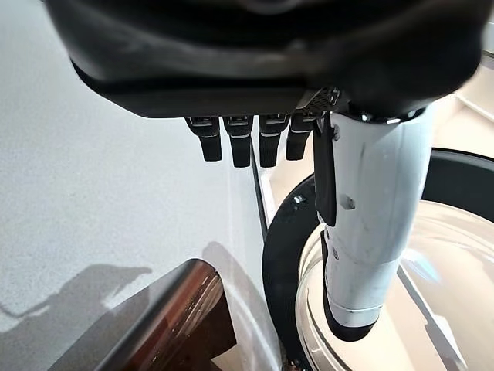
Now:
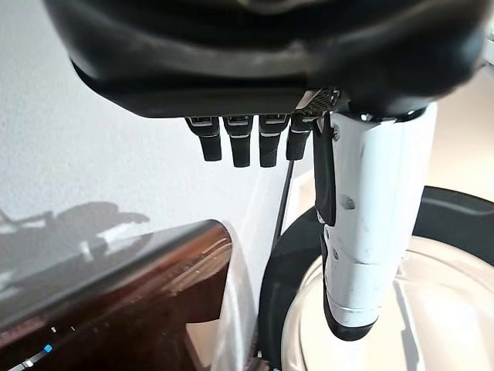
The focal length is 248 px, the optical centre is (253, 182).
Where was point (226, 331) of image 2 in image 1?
[252, 346]
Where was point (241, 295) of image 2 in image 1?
[253, 306]
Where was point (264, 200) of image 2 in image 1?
[241, 207]
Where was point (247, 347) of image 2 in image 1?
[277, 351]
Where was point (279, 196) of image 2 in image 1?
[253, 198]
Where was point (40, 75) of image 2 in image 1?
out of view
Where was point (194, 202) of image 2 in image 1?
[174, 237]
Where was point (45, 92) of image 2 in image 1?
out of view
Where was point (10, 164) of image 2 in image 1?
out of view
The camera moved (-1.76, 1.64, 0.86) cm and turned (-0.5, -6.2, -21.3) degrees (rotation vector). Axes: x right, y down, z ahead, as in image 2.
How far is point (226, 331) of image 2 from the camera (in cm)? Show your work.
Same point in image 1: (252, 346)
Lens distortion: small
Corrected for the turn = (252, 346) rotated by (0.5, 6.2, 21.3) degrees = (220, 335)
Disparity in x = 220 − 226 = -6 px, too small to triangulate
Depth by eye ≈ 64.2 cm
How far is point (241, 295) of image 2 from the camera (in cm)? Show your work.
Same point in image 1: (253, 306)
Lens distortion: small
Corrected for the turn = (253, 306) rotated by (0.5, 6.2, 21.3) degrees = (235, 299)
Disparity in x = 235 − 241 = -6 px, too small to triangulate
Depth by eye ≈ 72.1 cm
